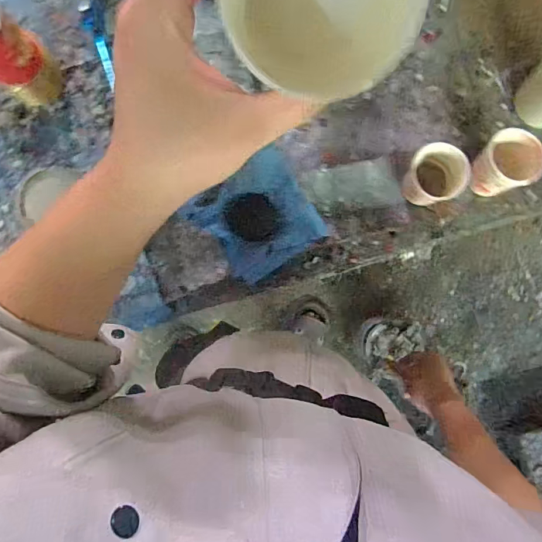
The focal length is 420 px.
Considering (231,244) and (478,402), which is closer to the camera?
(231,244)

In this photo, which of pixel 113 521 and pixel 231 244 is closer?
pixel 113 521

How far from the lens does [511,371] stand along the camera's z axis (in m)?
1.55

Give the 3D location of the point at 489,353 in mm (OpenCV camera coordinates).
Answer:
(811, 301, 1546)

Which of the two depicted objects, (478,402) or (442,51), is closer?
(442,51)

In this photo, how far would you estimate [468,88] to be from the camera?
58.5 cm

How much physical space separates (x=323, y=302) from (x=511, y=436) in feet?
2.71

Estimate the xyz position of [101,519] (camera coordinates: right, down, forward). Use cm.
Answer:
(-7.9, 11.6, 20.5)

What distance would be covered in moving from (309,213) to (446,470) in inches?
13.69

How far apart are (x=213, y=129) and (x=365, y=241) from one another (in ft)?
1.32

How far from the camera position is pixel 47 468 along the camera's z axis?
0.688ft

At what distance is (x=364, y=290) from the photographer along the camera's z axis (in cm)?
151.3

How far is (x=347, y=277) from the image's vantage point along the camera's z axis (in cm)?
152.1

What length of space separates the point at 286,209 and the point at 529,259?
4.582ft

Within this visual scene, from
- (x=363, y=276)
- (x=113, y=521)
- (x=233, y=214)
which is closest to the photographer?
(x=113, y=521)

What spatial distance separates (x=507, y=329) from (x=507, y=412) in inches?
11.64

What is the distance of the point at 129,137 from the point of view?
0.709 feet

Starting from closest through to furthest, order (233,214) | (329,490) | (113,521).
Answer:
(113,521), (329,490), (233,214)

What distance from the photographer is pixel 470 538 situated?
0.845 feet

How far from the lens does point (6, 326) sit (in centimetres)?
27.2

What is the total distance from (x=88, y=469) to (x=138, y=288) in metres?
0.36

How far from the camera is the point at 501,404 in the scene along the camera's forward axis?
1.53 meters

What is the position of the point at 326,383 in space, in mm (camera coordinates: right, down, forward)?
(58, 113, 434)
